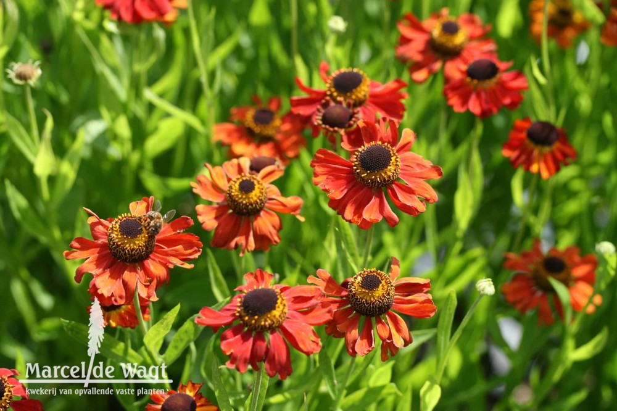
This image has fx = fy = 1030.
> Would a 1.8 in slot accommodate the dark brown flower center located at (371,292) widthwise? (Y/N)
Y.
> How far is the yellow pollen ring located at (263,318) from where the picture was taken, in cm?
Its depth is about 40.0 cm.
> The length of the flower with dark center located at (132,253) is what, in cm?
I'd say 5.1 cm.
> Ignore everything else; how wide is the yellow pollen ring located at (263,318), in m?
Around 0.019 m, I'd say.
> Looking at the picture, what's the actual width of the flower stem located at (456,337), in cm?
The flower stem located at (456,337): about 0.3 cm.
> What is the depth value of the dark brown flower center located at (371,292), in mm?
I'd estimate 413 mm.
